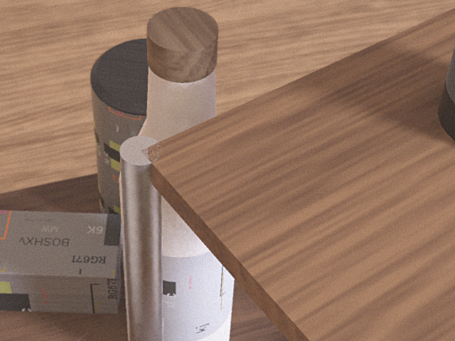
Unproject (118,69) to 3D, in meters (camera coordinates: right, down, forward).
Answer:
(-0.062, -0.058, 0.540)

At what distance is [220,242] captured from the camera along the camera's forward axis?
12.57 inches

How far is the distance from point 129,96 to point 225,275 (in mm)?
116

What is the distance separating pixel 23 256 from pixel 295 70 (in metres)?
1.58

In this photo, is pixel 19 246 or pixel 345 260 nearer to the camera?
pixel 345 260

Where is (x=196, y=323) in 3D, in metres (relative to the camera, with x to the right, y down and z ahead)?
(-0.016, 0.081, 0.502)

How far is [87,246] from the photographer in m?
0.56

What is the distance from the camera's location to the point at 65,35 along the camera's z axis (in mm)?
2131

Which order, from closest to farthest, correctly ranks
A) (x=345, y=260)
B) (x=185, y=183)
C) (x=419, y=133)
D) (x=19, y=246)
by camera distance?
(x=345, y=260) → (x=185, y=183) → (x=419, y=133) → (x=19, y=246)

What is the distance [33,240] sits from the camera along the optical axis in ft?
1.83

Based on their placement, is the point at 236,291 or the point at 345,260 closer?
the point at 345,260

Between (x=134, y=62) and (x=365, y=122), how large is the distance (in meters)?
0.22

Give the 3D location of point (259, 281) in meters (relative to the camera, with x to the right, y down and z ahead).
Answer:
(0.011, 0.036, 0.308)

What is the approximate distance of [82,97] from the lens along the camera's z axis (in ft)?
6.53

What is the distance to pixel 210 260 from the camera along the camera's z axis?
466 mm

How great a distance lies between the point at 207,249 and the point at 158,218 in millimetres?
94

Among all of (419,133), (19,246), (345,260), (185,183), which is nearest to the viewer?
(345,260)

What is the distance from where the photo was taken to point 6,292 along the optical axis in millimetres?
555

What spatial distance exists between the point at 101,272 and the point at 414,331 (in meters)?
0.28

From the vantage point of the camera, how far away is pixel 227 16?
7.233 feet

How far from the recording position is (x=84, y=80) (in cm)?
202.9

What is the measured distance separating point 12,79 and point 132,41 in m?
1.52
